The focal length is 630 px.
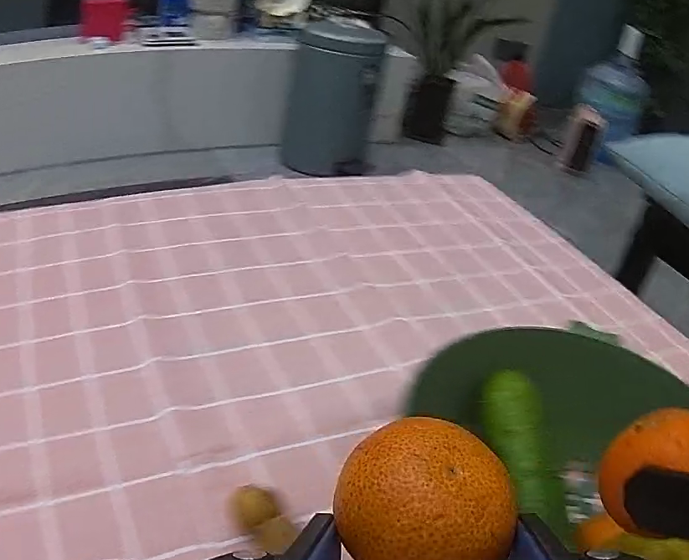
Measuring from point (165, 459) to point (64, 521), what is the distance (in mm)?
64

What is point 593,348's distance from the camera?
1.043 ft

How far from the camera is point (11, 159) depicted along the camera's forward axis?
4.773ft

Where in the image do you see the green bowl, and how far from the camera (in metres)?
(598, 371), 0.319 metres

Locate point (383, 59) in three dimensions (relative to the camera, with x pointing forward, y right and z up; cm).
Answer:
(155.4, 8.7, 57.6)

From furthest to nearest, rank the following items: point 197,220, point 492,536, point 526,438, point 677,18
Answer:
point 677,18
point 197,220
point 526,438
point 492,536

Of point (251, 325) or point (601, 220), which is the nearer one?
point (251, 325)

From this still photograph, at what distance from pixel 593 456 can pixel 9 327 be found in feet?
1.251

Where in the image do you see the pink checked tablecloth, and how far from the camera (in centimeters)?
[53,367], 35.4 centimeters

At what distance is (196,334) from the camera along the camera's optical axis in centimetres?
40.1

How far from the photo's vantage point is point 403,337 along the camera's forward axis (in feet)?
1.396

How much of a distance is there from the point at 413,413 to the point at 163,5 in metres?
1.730

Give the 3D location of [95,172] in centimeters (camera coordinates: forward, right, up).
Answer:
(153.7, -65.5, 29.5)

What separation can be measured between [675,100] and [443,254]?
239.5cm

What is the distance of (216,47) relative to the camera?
62.00 inches

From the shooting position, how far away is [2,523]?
0.841ft

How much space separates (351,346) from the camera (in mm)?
410

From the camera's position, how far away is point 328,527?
142mm

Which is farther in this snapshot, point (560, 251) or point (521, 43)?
point (521, 43)
